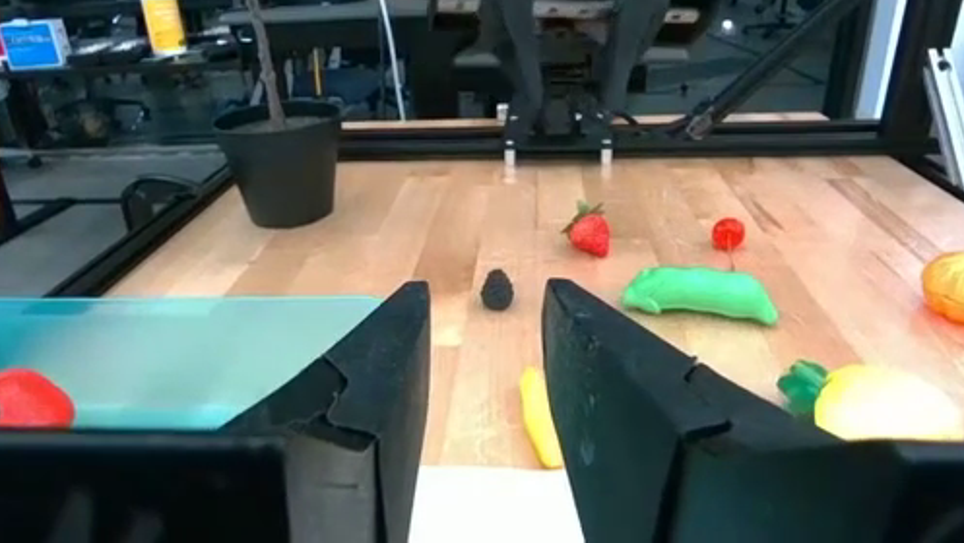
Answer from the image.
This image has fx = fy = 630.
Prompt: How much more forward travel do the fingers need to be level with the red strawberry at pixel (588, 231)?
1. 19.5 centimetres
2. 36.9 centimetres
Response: 2

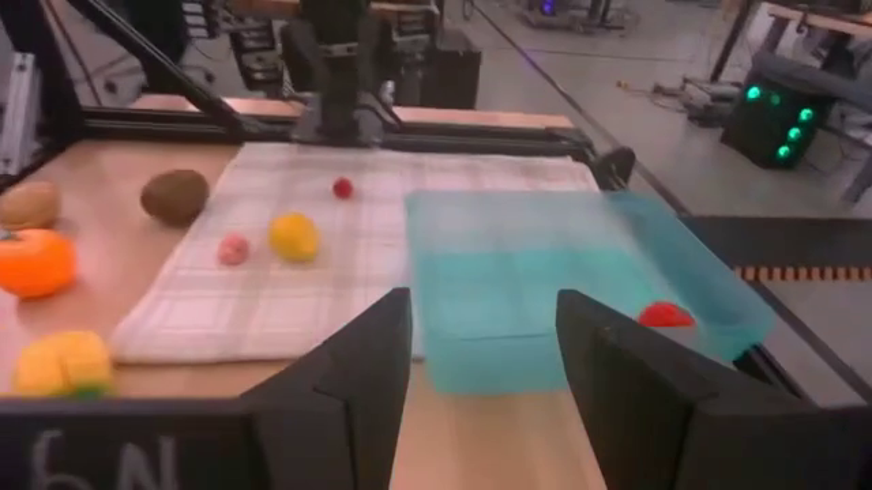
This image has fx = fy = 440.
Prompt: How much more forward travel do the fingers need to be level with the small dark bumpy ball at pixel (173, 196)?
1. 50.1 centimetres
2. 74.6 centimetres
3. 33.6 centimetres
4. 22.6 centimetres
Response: 3

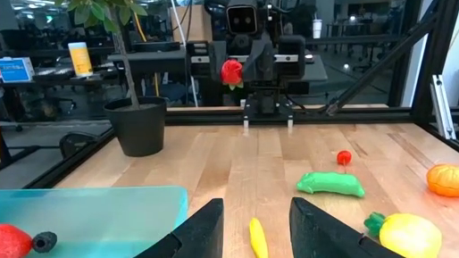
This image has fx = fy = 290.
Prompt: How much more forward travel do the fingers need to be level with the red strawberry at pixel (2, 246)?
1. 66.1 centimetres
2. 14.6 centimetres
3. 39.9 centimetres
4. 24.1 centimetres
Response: 2

